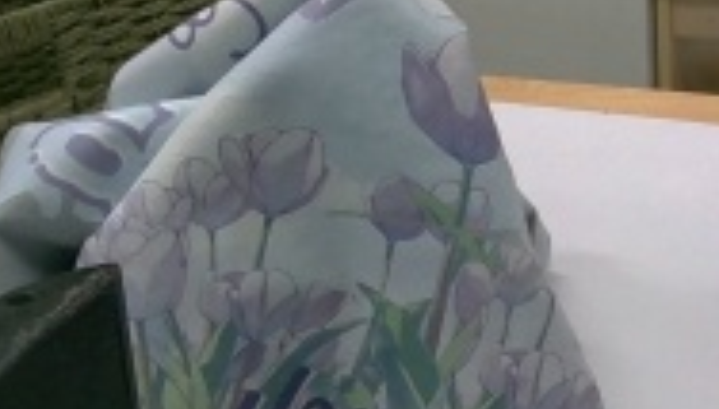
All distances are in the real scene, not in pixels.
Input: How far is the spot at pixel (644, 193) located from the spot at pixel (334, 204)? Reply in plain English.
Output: It comes to 9.5 inches.
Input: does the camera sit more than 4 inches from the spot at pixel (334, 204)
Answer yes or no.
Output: yes
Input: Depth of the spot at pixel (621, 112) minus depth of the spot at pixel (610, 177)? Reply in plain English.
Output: That's about 4.3 inches.
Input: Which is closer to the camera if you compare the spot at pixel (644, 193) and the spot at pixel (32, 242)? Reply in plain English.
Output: The spot at pixel (32, 242) sits closer.
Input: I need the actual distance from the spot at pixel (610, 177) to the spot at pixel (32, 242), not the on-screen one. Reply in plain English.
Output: 11.6 inches or so.
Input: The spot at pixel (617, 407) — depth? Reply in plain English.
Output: Somewhere near 10.6 inches.
